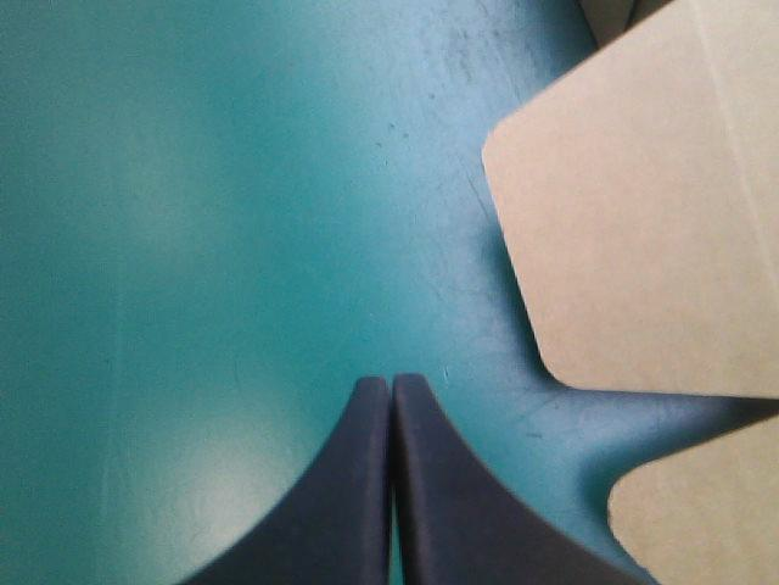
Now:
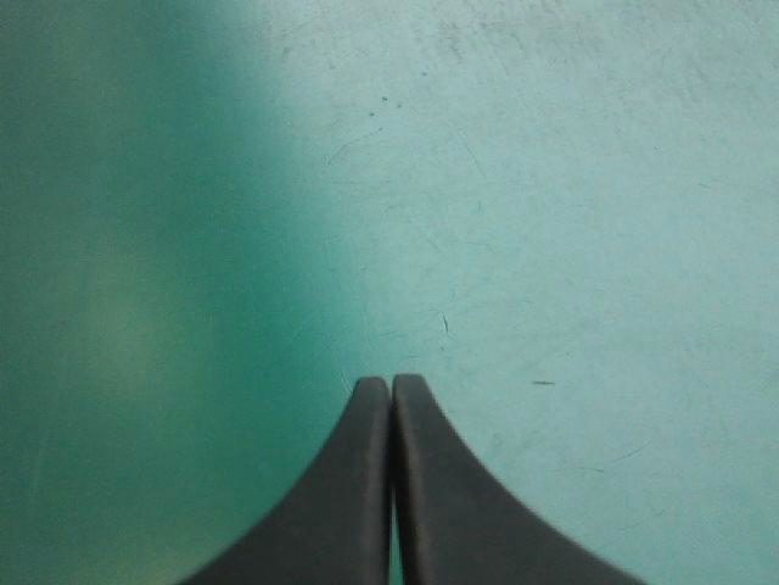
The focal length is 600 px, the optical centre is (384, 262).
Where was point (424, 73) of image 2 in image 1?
[431, 95]
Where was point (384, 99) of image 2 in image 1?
[390, 126]
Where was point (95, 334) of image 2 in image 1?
[141, 373]
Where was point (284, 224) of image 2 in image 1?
[298, 268]
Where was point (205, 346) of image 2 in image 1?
[236, 388]
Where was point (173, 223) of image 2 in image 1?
[197, 264]
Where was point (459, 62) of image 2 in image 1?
[468, 82]
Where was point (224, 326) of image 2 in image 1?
[251, 369]
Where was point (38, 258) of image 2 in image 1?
[81, 297]
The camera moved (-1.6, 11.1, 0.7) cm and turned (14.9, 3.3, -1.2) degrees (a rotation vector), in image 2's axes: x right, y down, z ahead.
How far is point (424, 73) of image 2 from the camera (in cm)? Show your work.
Match in image 1: (431, 95)
Lens distortion: small
Corrected for the turn = (431, 95) rotated by (-14.9, -3.3, 1.2) degrees = (397, 256)
Disparity in y = 256 - 73 = 183 px
Pixels from centre = 256 - 262 = -6 px
Depth = (focal length * move down - pixels from centre * move ahead) / disparity = (600 * 11.1 - (-6) * 0.7) / 183 = (6660 - (-4.2)) / 183 = 6664.2 / 183 = 36.4 cm
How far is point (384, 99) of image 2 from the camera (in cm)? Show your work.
Match in image 1: (390, 126)
Lens distortion: small
Corrected for the turn = (390, 126) rotated by (-14.9, -3.3, 1.2) degrees = (357, 284)
Disparity in y = 284 - 99 = 185 px
Pixels from centre = 284 - 262 = 22 px
Depth = (focal length * move down - pixels from centre * move ahead) / disparity = (600 * 11.1 - 22 * 0.7) / 185 = (6660 - 15.4) / 185 = 6644.6 / 185 = 35.9 cm
